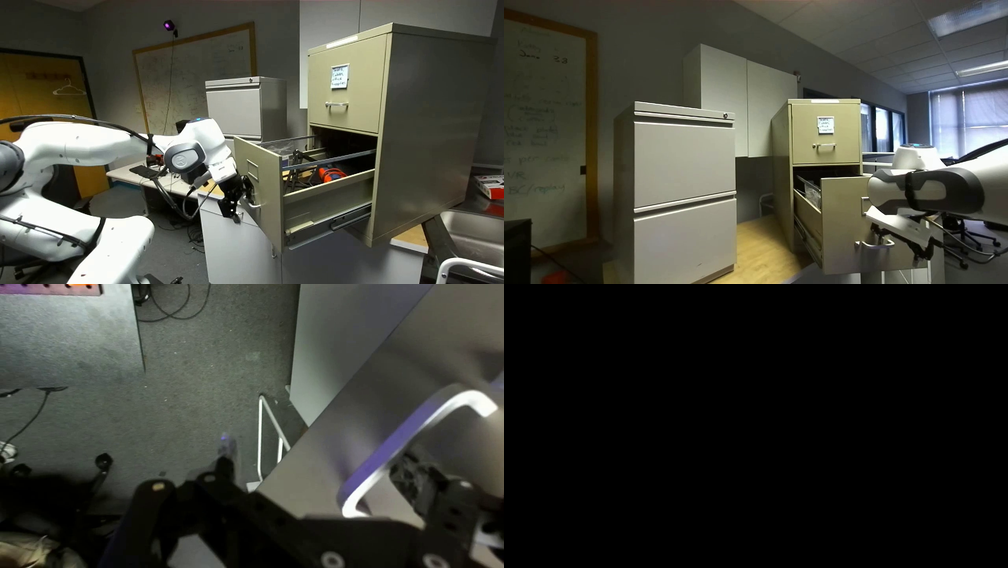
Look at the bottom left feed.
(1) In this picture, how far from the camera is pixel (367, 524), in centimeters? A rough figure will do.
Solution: Its depth is about 9 centimeters.
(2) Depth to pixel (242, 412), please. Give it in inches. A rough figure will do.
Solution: Somewhere near 60 inches.
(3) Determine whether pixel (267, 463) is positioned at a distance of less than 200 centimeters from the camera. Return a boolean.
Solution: True
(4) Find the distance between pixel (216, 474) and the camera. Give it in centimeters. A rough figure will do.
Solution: The camera is 12 centimeters from pixel (216, 474).
